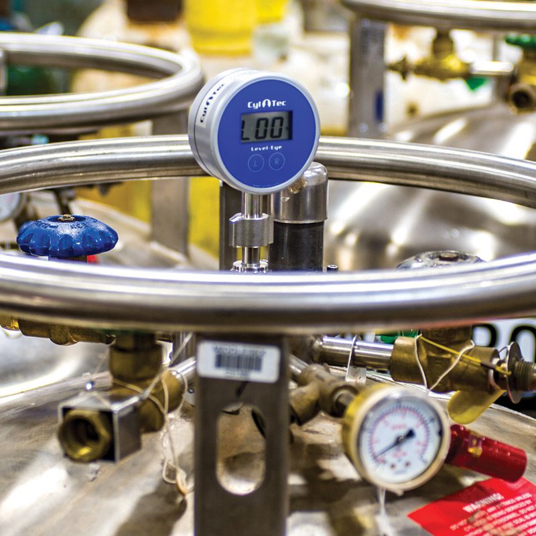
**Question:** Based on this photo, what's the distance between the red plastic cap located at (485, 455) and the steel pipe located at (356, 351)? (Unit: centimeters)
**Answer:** The distance is about 10.6 cm.

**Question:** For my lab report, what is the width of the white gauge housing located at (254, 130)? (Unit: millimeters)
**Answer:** I'd put it at 73 mm.

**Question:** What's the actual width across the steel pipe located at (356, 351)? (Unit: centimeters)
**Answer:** Somewhere near 1.7 cm.

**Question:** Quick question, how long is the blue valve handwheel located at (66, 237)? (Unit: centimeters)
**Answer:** 6.6 cm end to end.

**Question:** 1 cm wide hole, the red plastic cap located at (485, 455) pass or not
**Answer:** No

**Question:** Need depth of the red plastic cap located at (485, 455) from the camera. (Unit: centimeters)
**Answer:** It's about 93.7 cm away.

